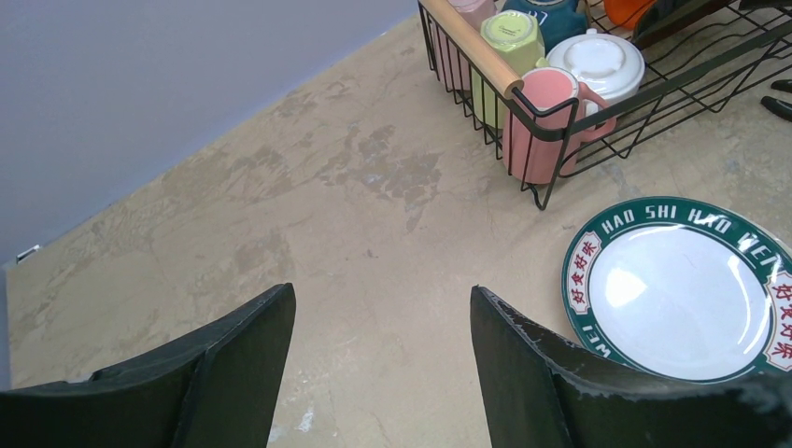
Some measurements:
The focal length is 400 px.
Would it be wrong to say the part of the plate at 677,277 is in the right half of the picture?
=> no
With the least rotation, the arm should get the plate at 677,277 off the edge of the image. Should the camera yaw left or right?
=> left
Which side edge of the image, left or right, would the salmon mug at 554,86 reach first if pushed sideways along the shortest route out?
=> right
